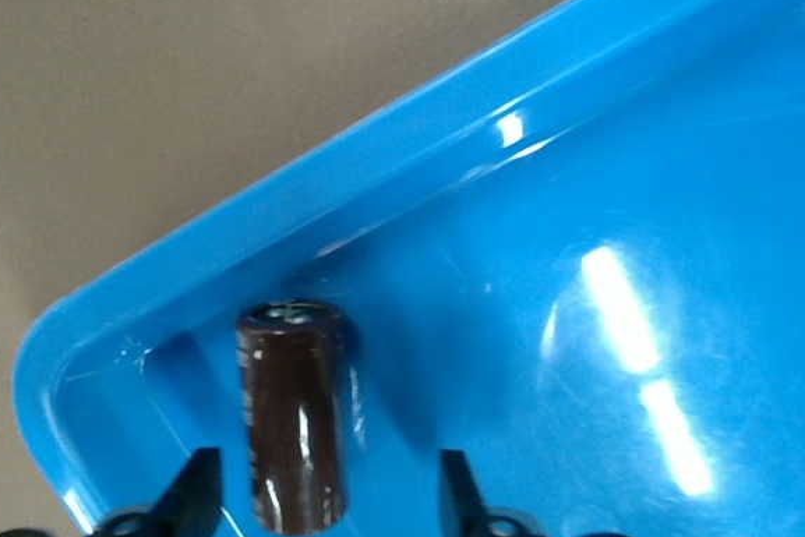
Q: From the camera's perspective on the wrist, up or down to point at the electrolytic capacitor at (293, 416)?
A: up
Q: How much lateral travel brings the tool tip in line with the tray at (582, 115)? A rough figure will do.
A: 7 centimetres to the right
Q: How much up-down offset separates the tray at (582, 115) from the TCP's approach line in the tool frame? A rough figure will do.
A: 11 centimetres up
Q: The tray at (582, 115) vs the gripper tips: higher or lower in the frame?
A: higher
